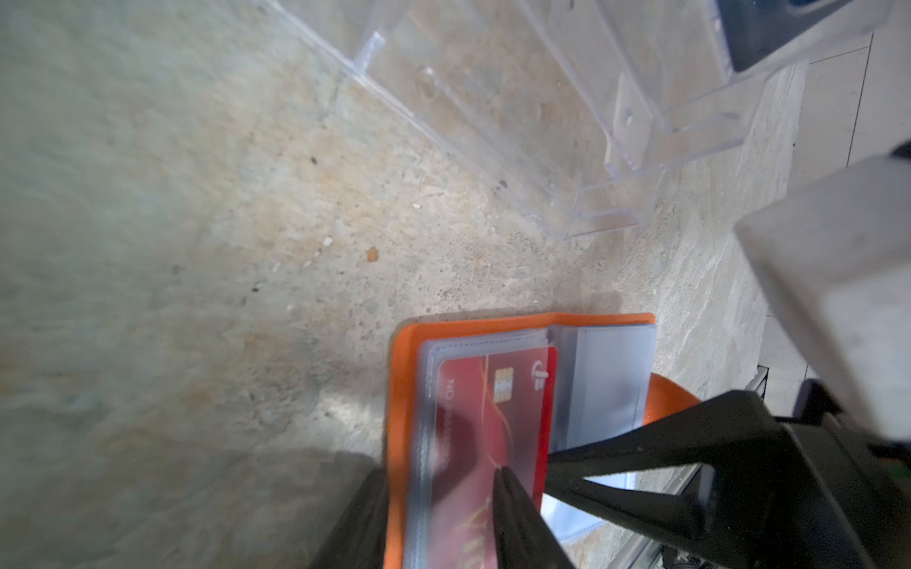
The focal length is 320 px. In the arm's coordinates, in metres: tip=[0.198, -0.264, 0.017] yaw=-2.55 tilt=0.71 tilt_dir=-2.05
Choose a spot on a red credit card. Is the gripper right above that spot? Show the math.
Red credit card: at (495, 392)
Spot straight below the gripper: (434, 485)
Gap right in the picture ≈ 0.023 m
Gap up in the picture ≈ 0.021 m
Picture right, in the arm's axes = (cos(yaw), sin(yaw)) = (cos(-2.55), sin(-2.55)) = (-0.830, -0.558)
Picture up, in the arm's axes = (-sin(yaw), cos(yaw)) = (0.558, -0.830)
Move = gap right × picture right + gap up × picture up = 0.023 × (-0.830, -0.558) + 0.021 × (0.558, -0.830) = (-0.007, -0.030) m
New position = tip + move = (0.198, -0.264) + (-0.007, -0.030) = (0.191, -0.294) m
Distance to move = √((-0.007)² + (-0.030)²) = 0.031 m
Lined up (within 0.02 m)? 0.031 ≥ 0.02, so no
